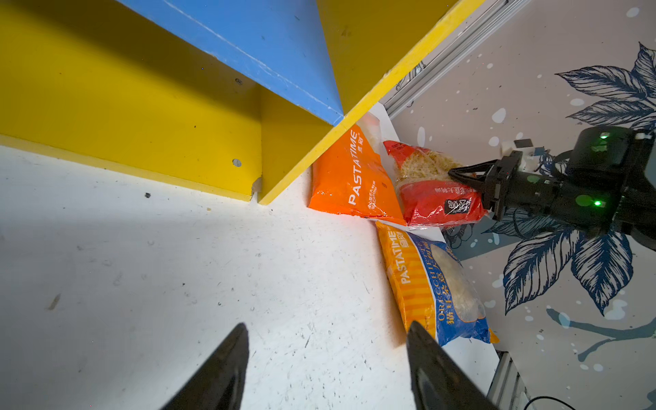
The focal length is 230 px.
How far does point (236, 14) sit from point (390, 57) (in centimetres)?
9.8

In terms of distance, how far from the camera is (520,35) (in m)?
0.565

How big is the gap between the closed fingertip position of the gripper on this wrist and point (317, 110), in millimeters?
133

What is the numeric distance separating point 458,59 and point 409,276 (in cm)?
63.7

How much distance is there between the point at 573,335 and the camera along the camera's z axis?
492mm

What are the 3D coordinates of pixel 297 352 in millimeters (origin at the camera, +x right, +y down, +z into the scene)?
(-29, 137, 222)

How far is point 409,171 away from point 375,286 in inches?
8.84

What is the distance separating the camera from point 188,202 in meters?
0.215

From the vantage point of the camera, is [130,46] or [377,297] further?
[377,297]

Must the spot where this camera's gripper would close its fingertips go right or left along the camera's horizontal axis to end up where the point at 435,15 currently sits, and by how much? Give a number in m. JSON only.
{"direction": "right", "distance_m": 0.063}

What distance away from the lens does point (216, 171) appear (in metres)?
0.235

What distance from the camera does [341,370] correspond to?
245mm

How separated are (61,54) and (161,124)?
7.9 centimetres

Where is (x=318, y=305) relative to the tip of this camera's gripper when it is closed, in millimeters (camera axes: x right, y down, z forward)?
(-8, 61, 167)

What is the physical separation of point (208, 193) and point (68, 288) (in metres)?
0.112

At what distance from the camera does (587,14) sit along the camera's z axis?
48.5 cm

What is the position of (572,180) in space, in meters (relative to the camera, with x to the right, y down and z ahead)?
(0.351, -0.025, 0.329)

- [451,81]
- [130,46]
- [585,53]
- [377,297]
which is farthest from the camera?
[451,81]

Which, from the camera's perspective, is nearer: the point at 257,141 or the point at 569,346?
the point at 257,141

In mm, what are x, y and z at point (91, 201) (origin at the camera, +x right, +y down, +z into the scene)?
(-172, 1, 169)

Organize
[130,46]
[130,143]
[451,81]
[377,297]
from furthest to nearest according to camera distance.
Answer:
1. [451,81]
2. [377,297]
3. [130,46]
4. [130,143]

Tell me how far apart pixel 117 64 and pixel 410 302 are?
0.415 metres

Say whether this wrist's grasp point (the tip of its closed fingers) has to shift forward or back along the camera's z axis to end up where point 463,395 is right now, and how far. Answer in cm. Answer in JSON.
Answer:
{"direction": "back", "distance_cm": 3.4}

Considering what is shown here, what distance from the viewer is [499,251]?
1.920 ft

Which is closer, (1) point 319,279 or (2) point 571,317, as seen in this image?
(1) point 319,279

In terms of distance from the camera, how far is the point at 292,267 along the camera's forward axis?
0.259m

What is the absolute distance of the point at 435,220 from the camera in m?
0.412
